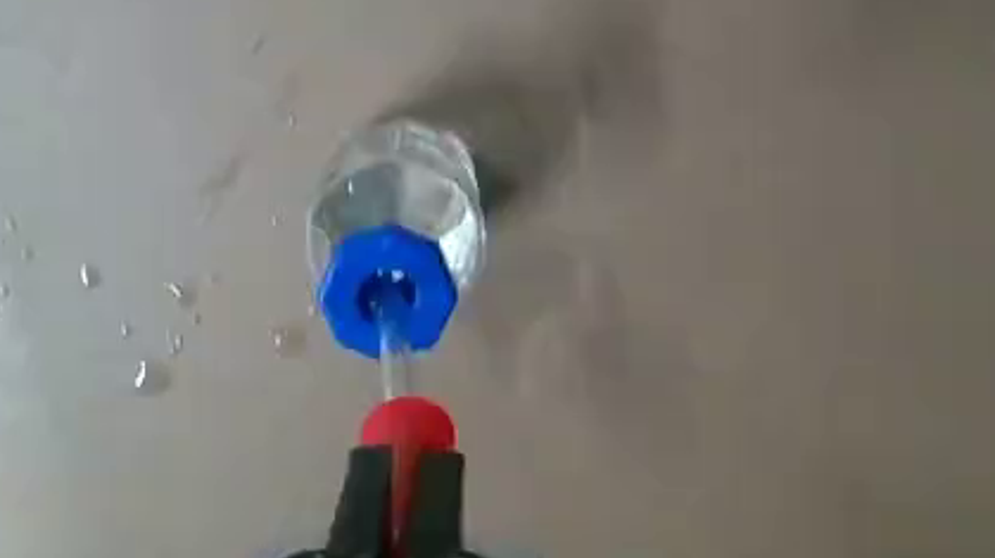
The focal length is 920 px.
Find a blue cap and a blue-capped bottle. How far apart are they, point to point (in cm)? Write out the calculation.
Blue cap: pixel (388, 274), depth ≈ 24.3 cm
Blue-capped bottle: pixel (397, 222), depth ≈ 24.9 cm
Difference in the image plane ≈ 1.4 cm
Depth difference = 24.9 − 24.3 = 0.6 cm
Distance = √(difference in the image plane² + depth difference²) = √(1.4² + 0.6²) = 1.5 cm
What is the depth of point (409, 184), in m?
0.276
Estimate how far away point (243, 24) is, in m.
0.322
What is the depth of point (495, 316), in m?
0.356
